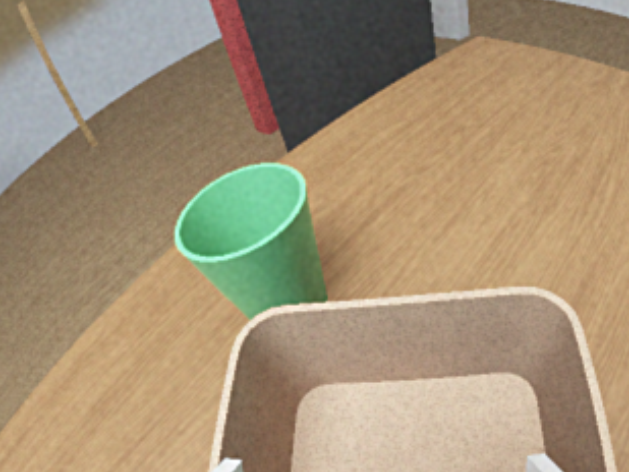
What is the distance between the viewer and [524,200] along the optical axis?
0.301 meters

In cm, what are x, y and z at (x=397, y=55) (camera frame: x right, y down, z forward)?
(29.4, -70.0, 138.4)

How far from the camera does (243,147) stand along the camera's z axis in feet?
6.343

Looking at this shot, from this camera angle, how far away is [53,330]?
1.398 metres

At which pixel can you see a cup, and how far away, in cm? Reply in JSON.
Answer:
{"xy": [245, 222], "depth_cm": 27.3}

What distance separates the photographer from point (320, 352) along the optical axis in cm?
20.3

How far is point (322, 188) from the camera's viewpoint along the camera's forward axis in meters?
0.383

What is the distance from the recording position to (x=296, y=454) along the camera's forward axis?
0.204 m

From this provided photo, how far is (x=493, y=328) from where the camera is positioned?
0.170 metres

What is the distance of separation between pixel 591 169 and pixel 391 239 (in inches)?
8.37

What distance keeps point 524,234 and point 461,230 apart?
51 millimetres

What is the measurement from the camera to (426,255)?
0.944 feet

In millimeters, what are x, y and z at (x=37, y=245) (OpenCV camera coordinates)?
(-1696, -3, 2003)

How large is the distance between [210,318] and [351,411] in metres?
0.142

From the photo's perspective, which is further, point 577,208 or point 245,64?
point 245,64

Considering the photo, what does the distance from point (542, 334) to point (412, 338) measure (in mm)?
65
